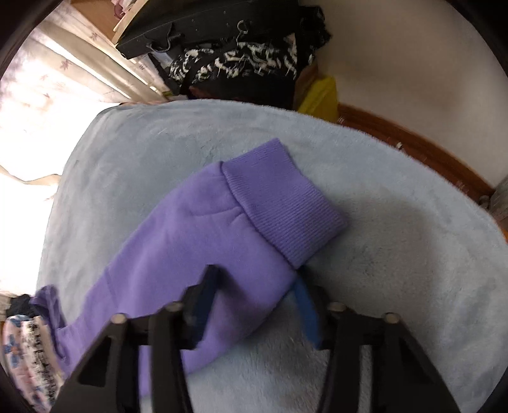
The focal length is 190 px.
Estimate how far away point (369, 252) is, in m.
0.095
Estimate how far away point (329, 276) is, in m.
0.099
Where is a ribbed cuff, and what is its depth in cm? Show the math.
Position in the image: (283, 204)
Endpoints: (252, 222), (305, 177)
Size in pixels = sqrt((305 - 252)^2 + (222 - 177)^2) = 70 px
Actual size: about 4.4 cm
Distance = focal length * actual size / size in pixels = 190 * 4.4 / 70 = 11.9 cm
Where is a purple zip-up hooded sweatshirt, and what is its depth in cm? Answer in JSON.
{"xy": [249, 215], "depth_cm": 11.7}
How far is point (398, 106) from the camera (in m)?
0.440
